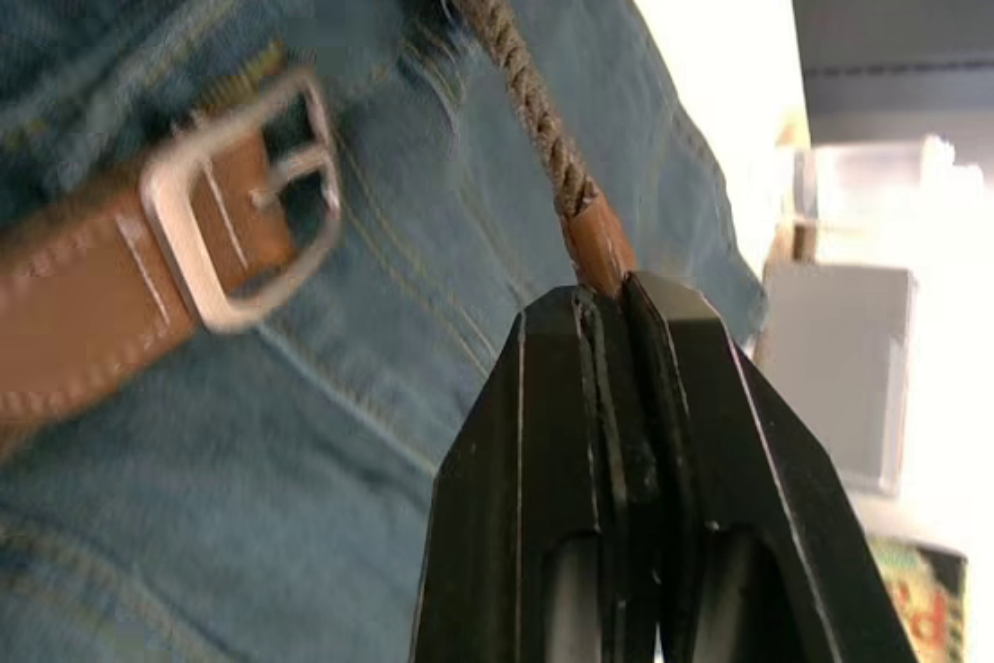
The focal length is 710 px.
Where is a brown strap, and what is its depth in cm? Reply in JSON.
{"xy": [94, 309], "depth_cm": 10.4}
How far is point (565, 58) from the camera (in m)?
0.295
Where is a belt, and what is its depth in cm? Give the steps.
Location: (173, 247)
Edges: (109, 175), (193, 332)
Size in pixels = √((193 − 109)² + (332 − 175)²) = 178 px
Actual size ≈ 2.8 cm
Distance from the camera = focal length × actual size / size in pixels = 710 × 2.8 / 178 = 11.2 cm
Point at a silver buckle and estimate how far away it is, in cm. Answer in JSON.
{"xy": [169, 175], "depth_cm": 10.8}
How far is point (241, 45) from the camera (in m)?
0.136
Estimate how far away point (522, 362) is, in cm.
6.9
